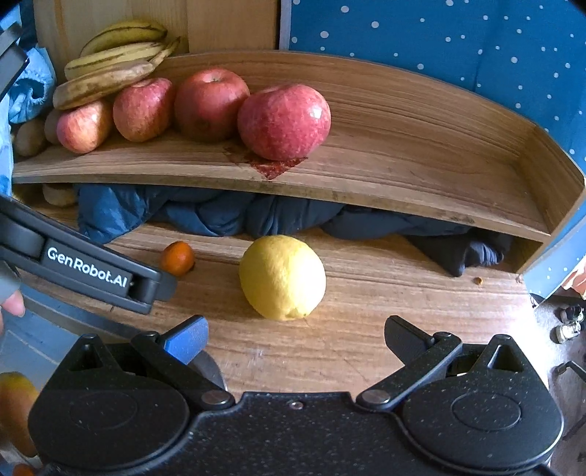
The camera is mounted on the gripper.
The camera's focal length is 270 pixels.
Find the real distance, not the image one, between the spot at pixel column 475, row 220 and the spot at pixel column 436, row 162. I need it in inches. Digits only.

2.7

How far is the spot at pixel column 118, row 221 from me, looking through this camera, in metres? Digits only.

0.226

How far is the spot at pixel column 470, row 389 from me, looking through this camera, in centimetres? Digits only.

5.2

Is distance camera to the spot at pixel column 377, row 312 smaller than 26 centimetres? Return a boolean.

True

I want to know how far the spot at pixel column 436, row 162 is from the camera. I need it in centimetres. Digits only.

22.1

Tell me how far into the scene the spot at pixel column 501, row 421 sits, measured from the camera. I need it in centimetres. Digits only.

3.8

